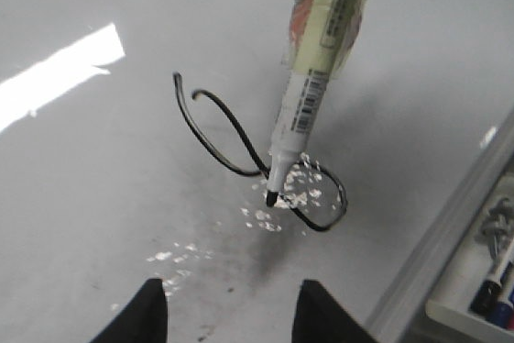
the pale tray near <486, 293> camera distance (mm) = 427
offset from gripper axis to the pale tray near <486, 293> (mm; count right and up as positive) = +244, -175
